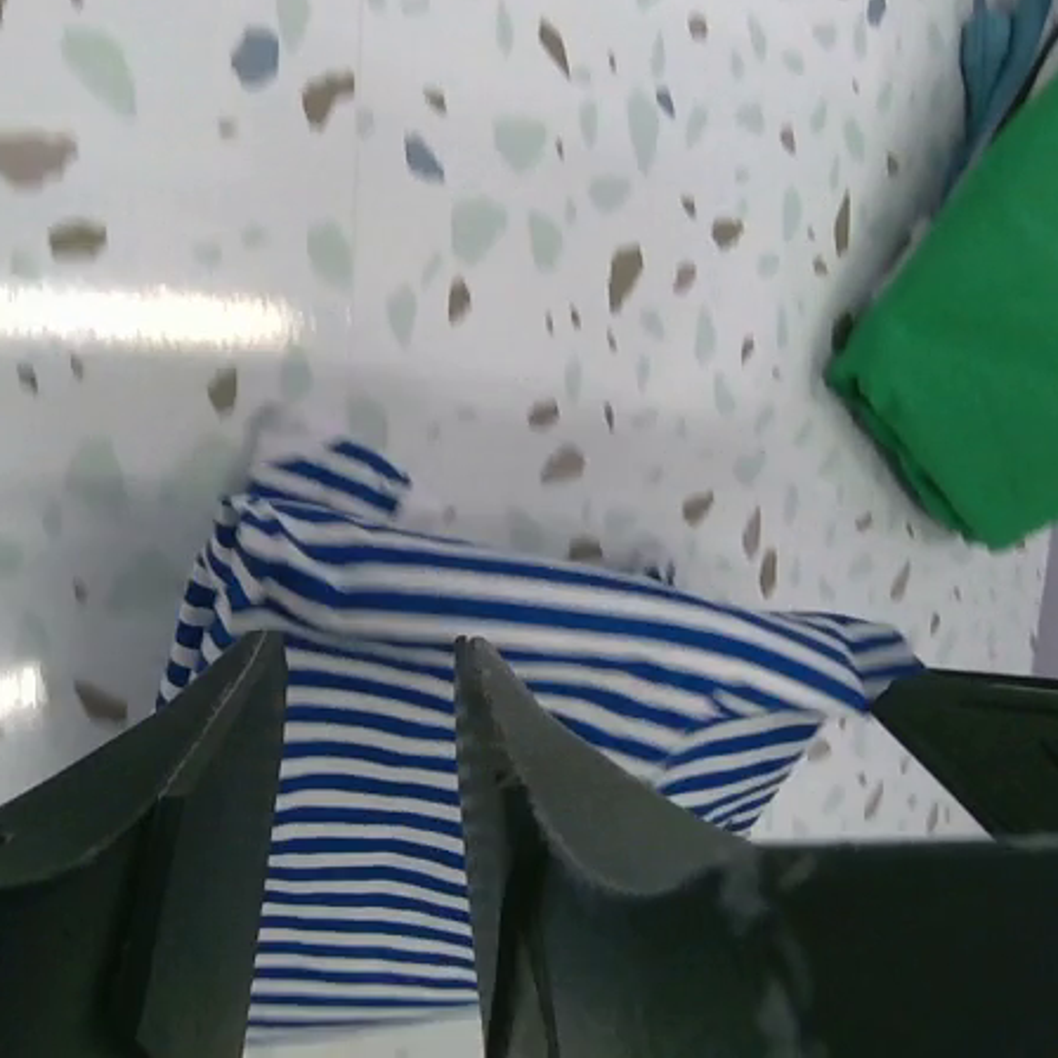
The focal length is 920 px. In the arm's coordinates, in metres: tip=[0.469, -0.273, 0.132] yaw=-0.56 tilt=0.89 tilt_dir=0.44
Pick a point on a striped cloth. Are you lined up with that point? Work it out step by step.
Striped cloth: at (367, 844)
Where the gripper would land if lowered straight down: (145, 546)
Gap right in the picture ≈ 0.057 m
Gap up in the picture ≈ -0.092 m
Picture right, in the arm's axes = (cos(yaw), sin(yaw)) = (cos(-0.56), sin(-0.56)) = (0.847, -0.531)
Picture up, in the arm's axes = (-sin(yaw), cos(yaw)) = (0.531, 0.847)
Move = gap right × picture right + gap up × picture up = 0.057 × (0.847, -0.531) + (-0.092) × (0.531, 0.847) = (-0.001, -0.108) m
Goal = tip + move = (0.469, -0.273) + (-0.001, -0.108) = (0.468, -0.381) m
Distance to move = √((-0.001)² + (-0.108)²) = 0.108 m
Lined up (within 0.02 m)? 0.108 ≥ 0.02, so no
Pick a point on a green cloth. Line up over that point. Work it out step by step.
Green cloth: at (997, 371)
Where the gripper would land if lowered straight down: (145, 546)
Gap right in the picture ≈ 0.362 m
Gap up in the picture ≈ 0.048 m
Picture right, in the arm's axes = (cos(yaw), sin(yaw)) = (cos(-0.56), sin(-0.56)) = (0.847, -0.531)
Picture up, in the arm's axes = (-sin(yaw), cos(yaw)) = (0.531, 0.847)
Move = gap right × picture right + gap up × picture up = 0.362 × (0.847, -0.531) + 0.048 × (0.531, 0.847) = (0.332, -0.152) m
Goal = tip + move = (0.469, -0.273) + (0.332, -0.152) = (0.801, -0.425) m
Distance to move = √(0.332² + (-0.152)²) = 0.365 m
Lined up before moving (within 0.02 m)? 0.365 ≥ 0.02, so no
